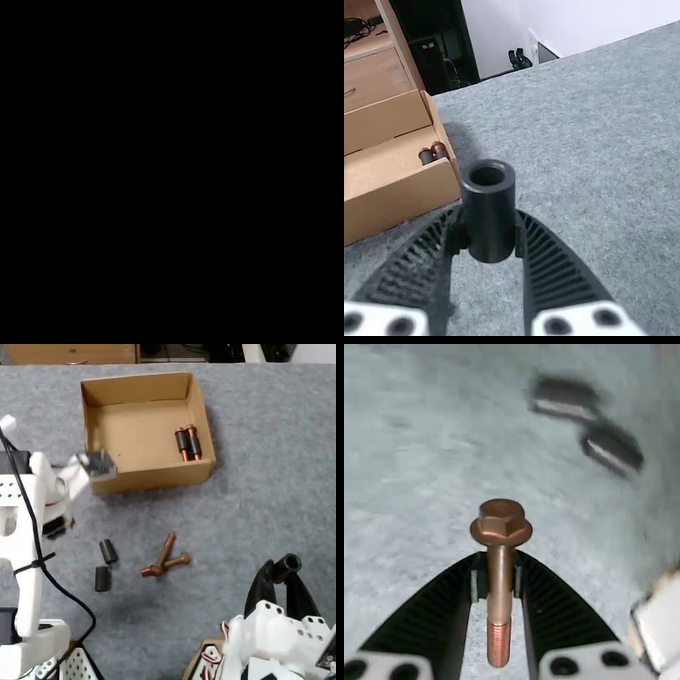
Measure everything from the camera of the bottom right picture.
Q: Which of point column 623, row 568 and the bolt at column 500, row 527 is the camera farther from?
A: It's point column 623, row 568.
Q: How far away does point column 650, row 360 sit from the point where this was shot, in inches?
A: Close to 7.0 inches.
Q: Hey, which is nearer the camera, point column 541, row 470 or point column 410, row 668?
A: That's point column 410, row 668.
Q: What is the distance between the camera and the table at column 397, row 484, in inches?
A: About 7.9 inches from the camera.
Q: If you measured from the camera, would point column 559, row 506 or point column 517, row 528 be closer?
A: Point column 517, row 528.
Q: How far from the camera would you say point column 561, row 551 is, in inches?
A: Estimated at 9.0 inches.
